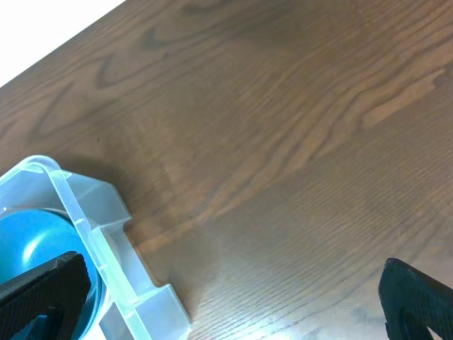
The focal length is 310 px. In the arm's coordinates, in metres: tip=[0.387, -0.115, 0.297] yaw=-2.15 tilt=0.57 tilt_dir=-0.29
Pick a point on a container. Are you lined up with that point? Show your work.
Container: at (36, 187)
Going straight down, the gripper lands at: (272, 223)
Error right in the picture ≈ -0.266 m
Error up in the picture ≈ 0.041 m
Picture right, in the arm's axes = (cos(yaw), sin(yaw)) = (cos(-2.15), sin(-2.15)) = (-0.547, -0.837)
Picture up, in the arm's axes = (-sin(yaw), cos(yaw)) = (0.837, -0.547)
Move = error right * picture right + error up * picture up = -0.266 * (-0.547, -0.837) + 0.041 * (0.837, -0.547) = (0.180, 0.200) m
Target = tip + move = (0.387, -0.115) + (0.180, 0.200) = (0.567, 0.085) m
Length of the move = sqrt(0.180^2 + 0.200^2) = 0.269 m
Lined up (within 0.02 m)? 0.269 >= 0.02, so no
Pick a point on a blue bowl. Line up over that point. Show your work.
Blue bowl: at (34, 235)
Going straight down, the gripper lands at: (272, 223)
Error right in the picture ≈ -0.301 m
Error up in the picture ≈ -0.019 m
Picture right, in the arm's axes = (cos(yaw), sin(yaw)) = (cos(-2.15), sin(-2.15)) = (-0.547, -0.837)
Picture up, in the arm's axes = (-sin(yaw), cos(yaw)) = (0.837, -0.547)
Move = error right * picture right + error up * picture up = -0.301 * (-0.547, -0.837) + (-0.019) * (0.837, -0.547) = (0.149, 0.262) m
Target = tip + move = (0.387, -0.115) + (0.149, 0.262) = (0.536, 0.147) m
Length of the move = sqrt(0.149^2 + 0.262^2) = 0.301 m
Already lined up (within 0.02 m)? 0.301 >= 0.02, so no
